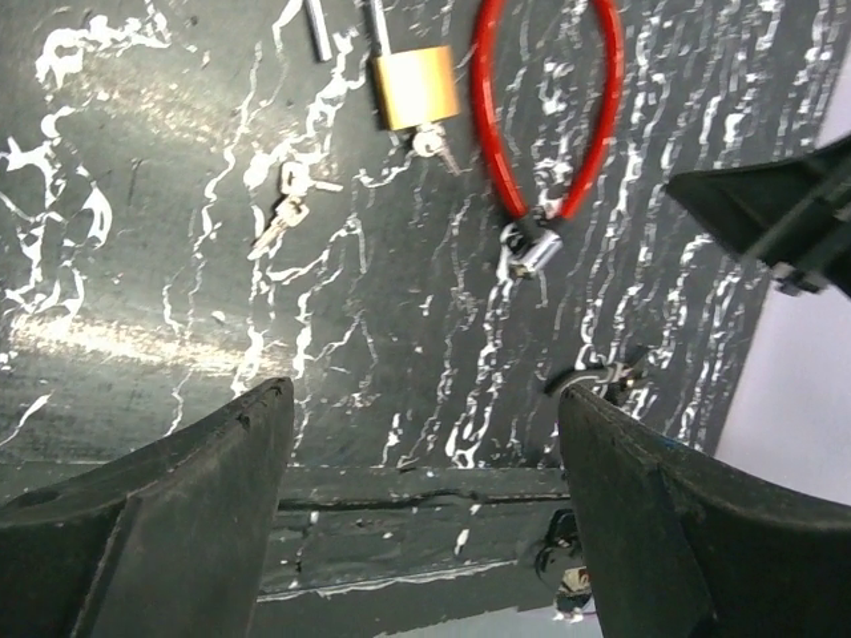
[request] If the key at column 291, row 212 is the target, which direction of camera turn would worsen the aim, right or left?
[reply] Right
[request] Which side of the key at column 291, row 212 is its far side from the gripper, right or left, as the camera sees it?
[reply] Left
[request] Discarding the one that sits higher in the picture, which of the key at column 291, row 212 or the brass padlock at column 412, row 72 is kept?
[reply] The key
